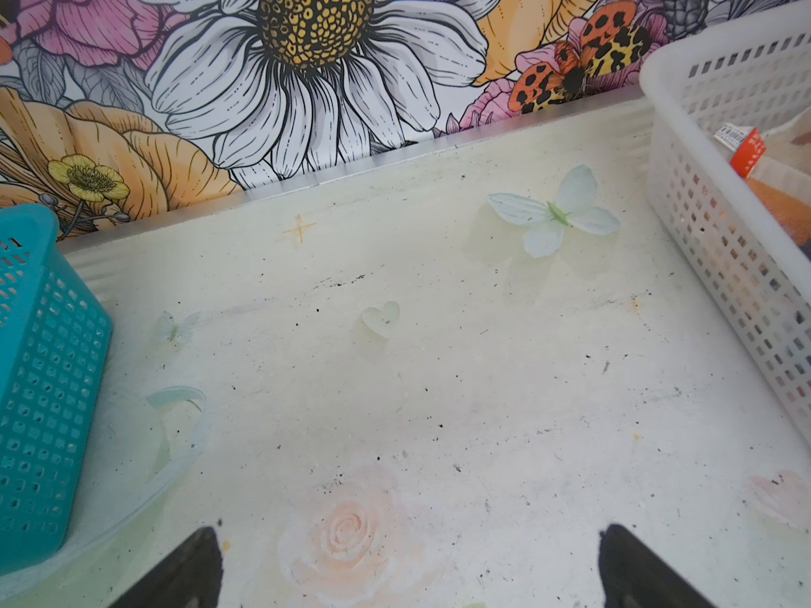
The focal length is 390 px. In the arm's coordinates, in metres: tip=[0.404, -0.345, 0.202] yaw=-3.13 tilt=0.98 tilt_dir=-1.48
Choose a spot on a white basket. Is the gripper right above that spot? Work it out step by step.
White basket: pixel (748, 72)
Spot straight below the gripper: (440, 558)
Error right in the picture: about 0.259 m
Error up in the picture: about 0.307 m
Picture right, in the arm's axes = (cos(yaw), sin(yaw)) = (cos(-3.13), sin(-3.13)) = (-1.000, -0.012)
Picture up, in the arm's axes = (-sin(yaw), cos(yaw)) = (0.012, -1.000)
Move = error right * picture right + error up * picture up = 0.259 * (-1.000, -0.012) + 0.307 * (0.012, -1.000) = (-0.255, -0.310) m
Goal = tip + move = (0.404, -0.345) + (-0.255, -0.310) = (0.149, -0.655) m
Distance to move = sqrt((-0.255)^2 + (-0.310)^2) = 0.401 m
Lined up (within 0.02 m)? 0.401 >= 0.02, so no
